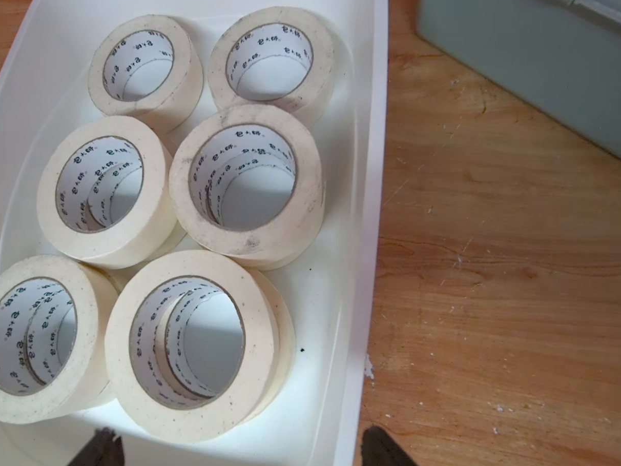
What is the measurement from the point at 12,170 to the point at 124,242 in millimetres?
169

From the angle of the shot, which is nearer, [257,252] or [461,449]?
[257,252]

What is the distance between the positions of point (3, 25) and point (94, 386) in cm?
51.3

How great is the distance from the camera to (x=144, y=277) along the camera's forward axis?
22.5 centimetres

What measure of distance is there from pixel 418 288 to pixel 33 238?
0.363 meters

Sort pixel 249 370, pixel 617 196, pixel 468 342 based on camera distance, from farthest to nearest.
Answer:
pixel 617 196, pixel 468 342, pixel 249 370

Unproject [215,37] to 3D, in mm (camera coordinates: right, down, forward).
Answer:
(-104, -197, 370)

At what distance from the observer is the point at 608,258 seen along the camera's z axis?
303 mm

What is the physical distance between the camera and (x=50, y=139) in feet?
1.046

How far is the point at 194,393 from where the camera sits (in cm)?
23.7

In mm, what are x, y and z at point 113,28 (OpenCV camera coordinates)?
(-221, -214, 360)

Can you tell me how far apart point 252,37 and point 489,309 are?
0.302 metres

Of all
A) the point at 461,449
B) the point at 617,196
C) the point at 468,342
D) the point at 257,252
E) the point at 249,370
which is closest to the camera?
the point at 249,370

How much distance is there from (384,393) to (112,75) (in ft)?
1.274

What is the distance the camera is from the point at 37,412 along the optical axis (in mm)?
197

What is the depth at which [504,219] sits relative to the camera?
314 mm

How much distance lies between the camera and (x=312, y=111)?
32.2 cm

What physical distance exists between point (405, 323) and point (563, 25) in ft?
0.677

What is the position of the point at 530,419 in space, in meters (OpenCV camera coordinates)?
(0.147, 0.121, 0.269)

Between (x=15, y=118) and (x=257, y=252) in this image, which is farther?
(x=15, y=118)

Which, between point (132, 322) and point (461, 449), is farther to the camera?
point (461, 449)

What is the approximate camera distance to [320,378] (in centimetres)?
26.7

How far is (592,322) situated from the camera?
289 millimetres
